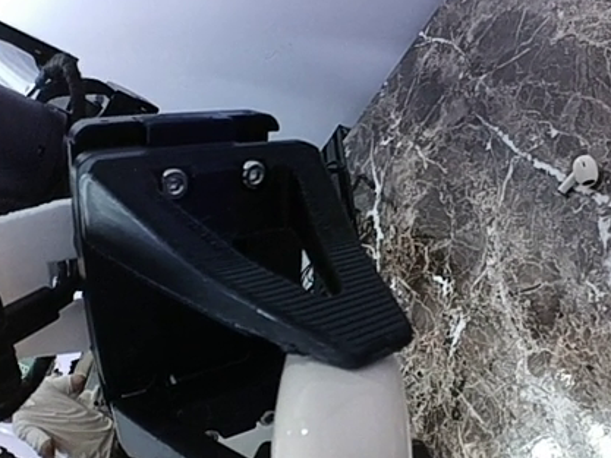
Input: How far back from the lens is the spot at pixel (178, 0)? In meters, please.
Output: ~0.638 meters.
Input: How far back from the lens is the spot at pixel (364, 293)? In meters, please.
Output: ~0.091 meters.
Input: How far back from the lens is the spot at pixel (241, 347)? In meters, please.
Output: ~0.158 meters.
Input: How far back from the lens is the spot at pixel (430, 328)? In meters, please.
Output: ~0.354 meters.
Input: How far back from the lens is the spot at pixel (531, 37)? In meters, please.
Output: ~0.377 meters.
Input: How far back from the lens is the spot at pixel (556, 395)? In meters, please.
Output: ~0.229 meters.
